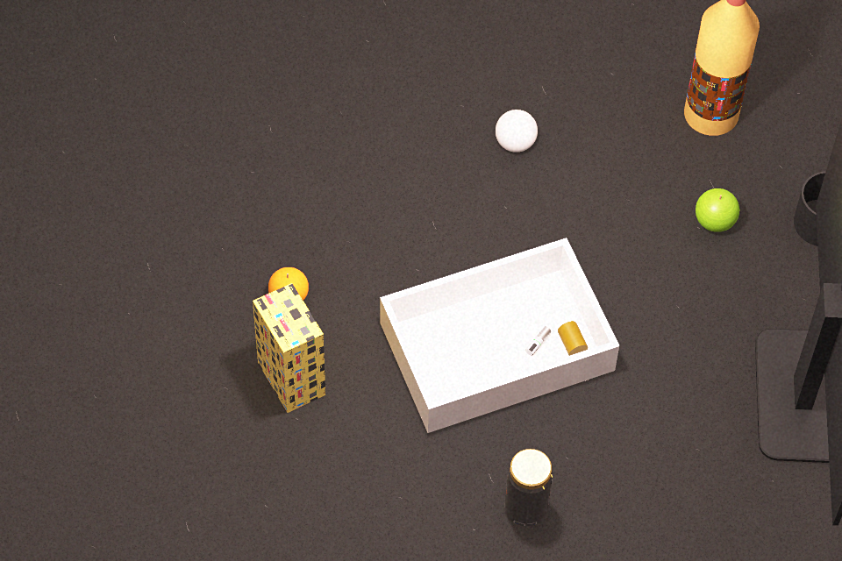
From where the picture was taken, the cylinder located at (572,337) is about 3.48 m away.
The ball located at (516,131) has a depth from the camera of 3.64 m.
The box located at (289,347) has a depth from the camera of 3.30 m.
The battery located at (538,340) lies at roughly 3.50 m from the camera.
Going straight from the cylinder located at (572,337) to the battery located at (538,340) covers 0.05 m.
Measured from the camera, point (766,93) is 3.77 m away.
